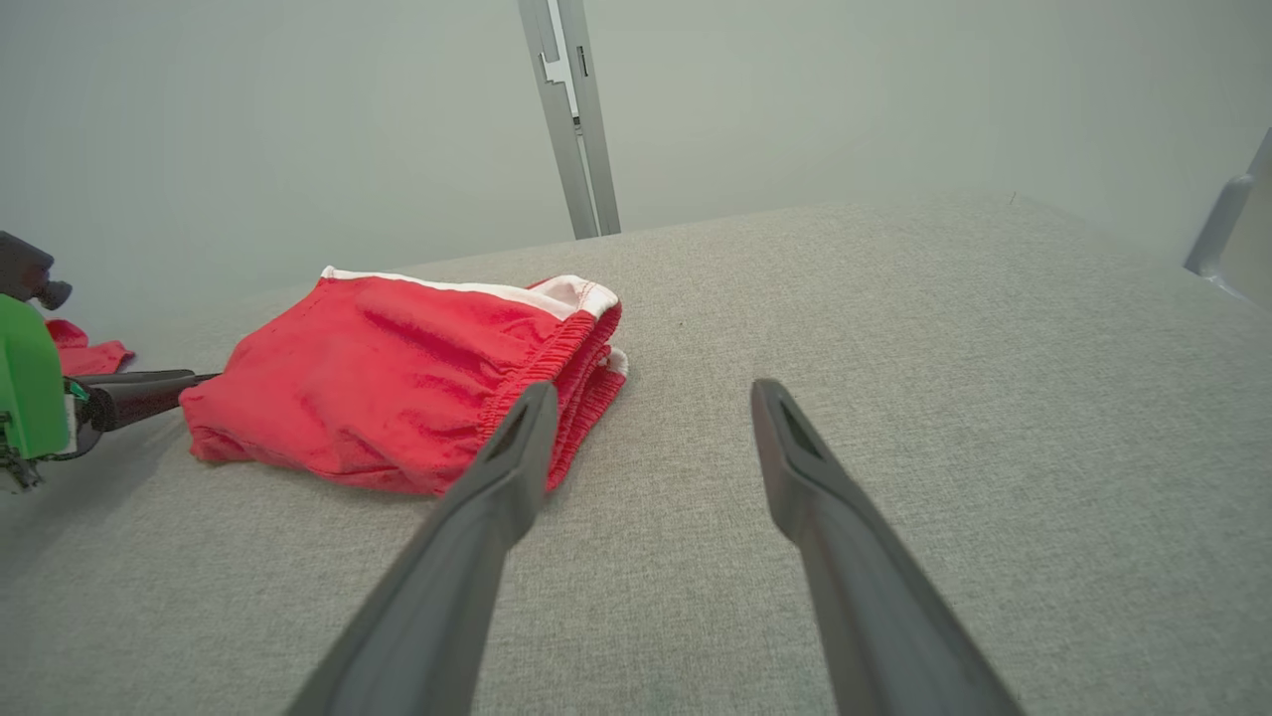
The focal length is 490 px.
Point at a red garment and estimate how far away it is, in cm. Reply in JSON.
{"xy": [364, 394], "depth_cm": 22.9}
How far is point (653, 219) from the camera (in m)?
0.774
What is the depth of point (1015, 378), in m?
0.245
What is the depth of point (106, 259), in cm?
76.2
